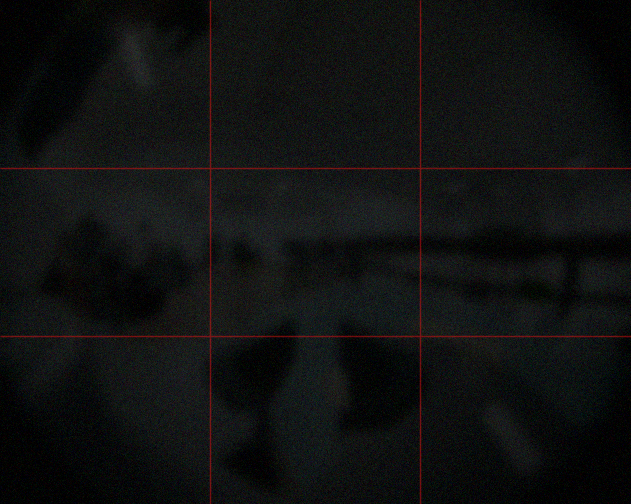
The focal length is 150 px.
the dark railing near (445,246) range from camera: 0.62 m
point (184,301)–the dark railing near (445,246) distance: 3.77 m
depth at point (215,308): 2.05 m
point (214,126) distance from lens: 1.71 m
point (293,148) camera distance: 2.30 m
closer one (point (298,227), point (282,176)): Point (282,176)
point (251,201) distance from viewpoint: 5.12 m
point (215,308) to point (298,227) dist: 3.88 m
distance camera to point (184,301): 2.22 m
